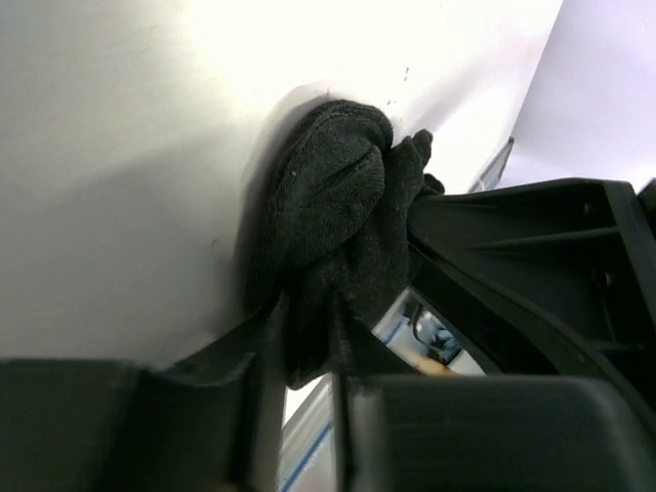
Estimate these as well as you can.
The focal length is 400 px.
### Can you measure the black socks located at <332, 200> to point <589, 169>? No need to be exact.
0.62 m

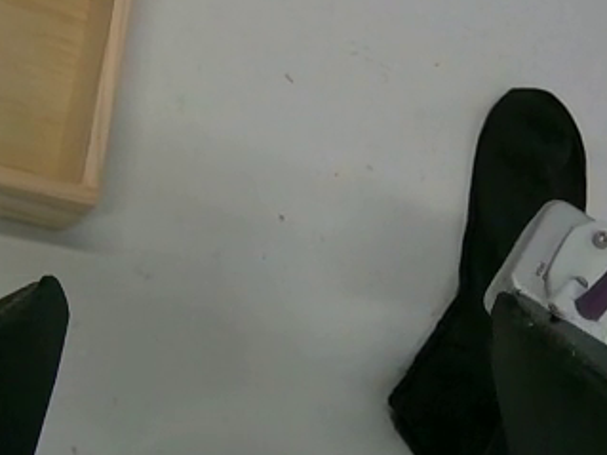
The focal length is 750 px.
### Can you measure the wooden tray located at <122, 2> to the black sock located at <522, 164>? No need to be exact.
0.27 m

